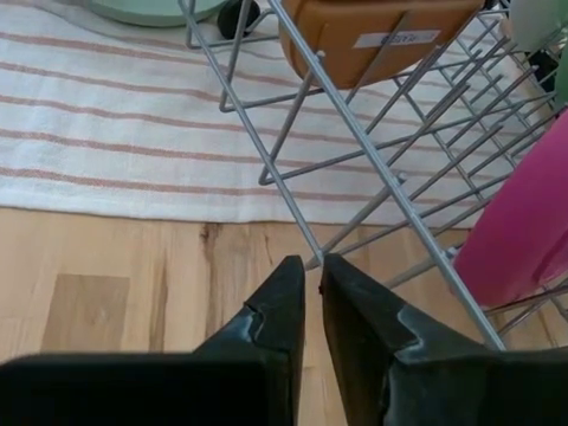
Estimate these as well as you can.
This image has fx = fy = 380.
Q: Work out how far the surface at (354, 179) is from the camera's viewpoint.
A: 35.4 centimetres
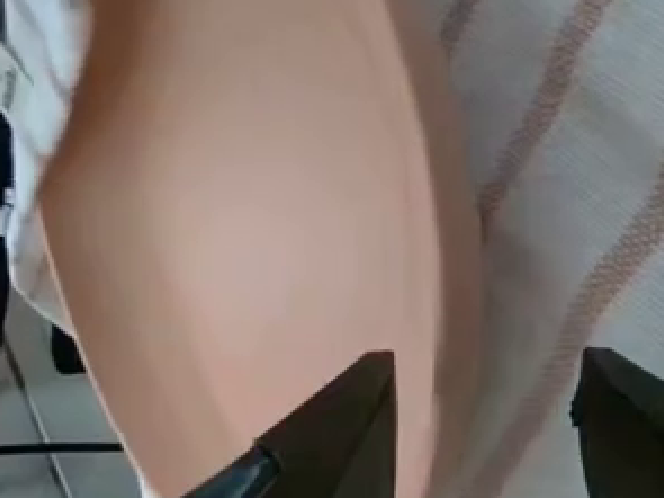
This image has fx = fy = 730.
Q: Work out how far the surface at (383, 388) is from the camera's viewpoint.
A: 8.5 centimetres
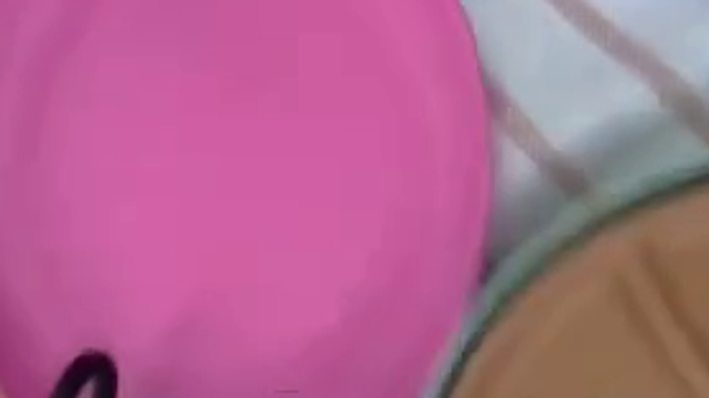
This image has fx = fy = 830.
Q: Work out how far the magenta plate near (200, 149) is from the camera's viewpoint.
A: 24.5 centimetres
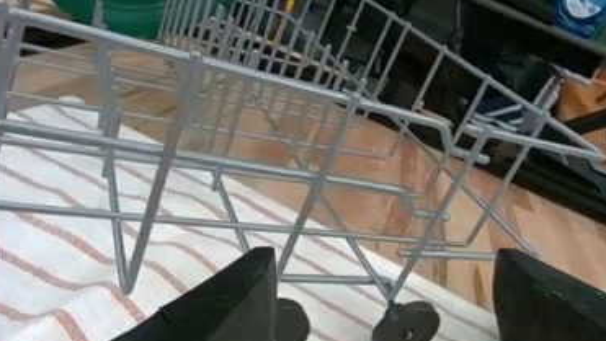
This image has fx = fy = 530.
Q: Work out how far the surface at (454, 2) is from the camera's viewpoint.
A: 68.1 centimetres
